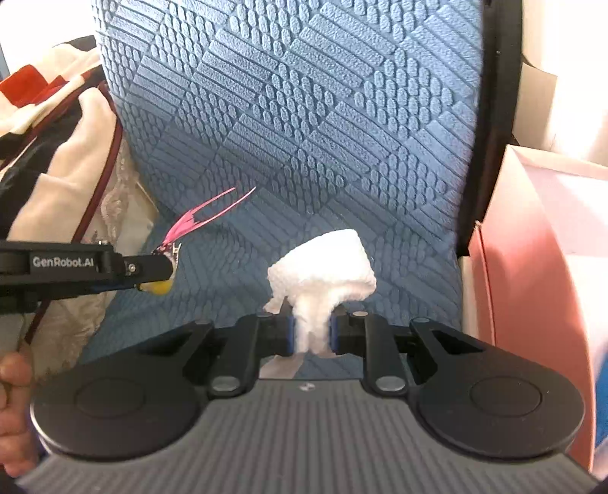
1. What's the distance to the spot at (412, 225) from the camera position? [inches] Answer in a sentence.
The spot at (412, 225) is at a depth of 10.5 in.
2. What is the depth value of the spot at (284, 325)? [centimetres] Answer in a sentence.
In camera coordinates, the spot at (284, 325) has a depth of 9.7 cm.
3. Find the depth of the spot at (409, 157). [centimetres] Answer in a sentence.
From where the picture was taken, the spot at (409, 157) is about 22.5 cm away.
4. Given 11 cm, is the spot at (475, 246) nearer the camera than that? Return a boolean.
false
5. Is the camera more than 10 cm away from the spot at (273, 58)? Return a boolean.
true
